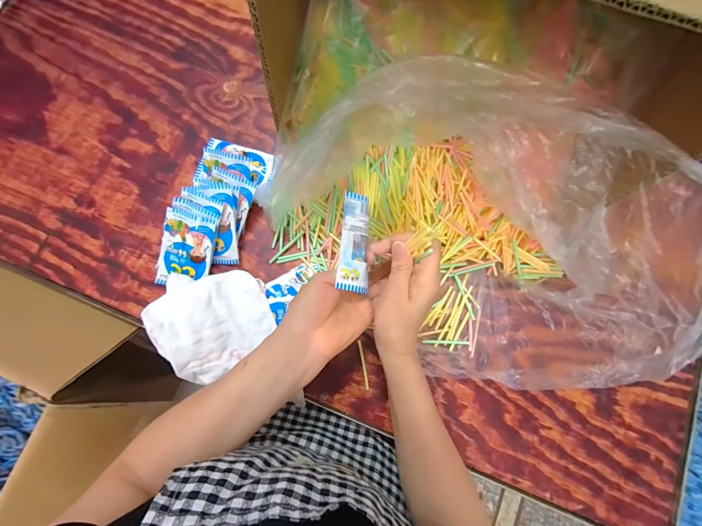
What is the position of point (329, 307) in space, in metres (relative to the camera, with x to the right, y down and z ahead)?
(-0.021, 0.043, 0.294)

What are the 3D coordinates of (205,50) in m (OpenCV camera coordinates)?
(-0.235, -0.343, 0.483)

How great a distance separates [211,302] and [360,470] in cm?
26.5

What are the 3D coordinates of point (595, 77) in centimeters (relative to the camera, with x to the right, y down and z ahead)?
(26.9, -20.5, 33.0)

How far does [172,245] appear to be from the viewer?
38.9cm

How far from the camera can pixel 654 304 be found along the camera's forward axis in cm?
30.3

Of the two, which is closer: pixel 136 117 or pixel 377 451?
pixel 377 451

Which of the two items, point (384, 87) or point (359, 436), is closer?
point (384, 87)

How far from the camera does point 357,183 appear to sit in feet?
1.334

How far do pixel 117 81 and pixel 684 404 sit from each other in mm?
916

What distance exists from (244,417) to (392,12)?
0.455 metres

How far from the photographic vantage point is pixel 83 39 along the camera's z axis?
48.0 cm

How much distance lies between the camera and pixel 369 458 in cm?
36.1

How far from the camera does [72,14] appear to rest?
1.598 ft

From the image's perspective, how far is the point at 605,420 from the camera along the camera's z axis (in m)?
0.379

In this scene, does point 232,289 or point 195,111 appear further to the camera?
point 195,111

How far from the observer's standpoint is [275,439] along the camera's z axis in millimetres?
350

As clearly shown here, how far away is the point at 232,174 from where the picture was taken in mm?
393

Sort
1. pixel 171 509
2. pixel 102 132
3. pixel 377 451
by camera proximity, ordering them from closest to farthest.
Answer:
pixel 171 509 < pixel 377 451 < pixel 102 132

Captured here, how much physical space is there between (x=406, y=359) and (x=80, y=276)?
43.8 cm

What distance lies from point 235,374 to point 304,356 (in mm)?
71

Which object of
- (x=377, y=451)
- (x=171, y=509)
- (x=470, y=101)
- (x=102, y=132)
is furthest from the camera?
(x=102, y=132)

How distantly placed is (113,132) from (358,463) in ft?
1.874
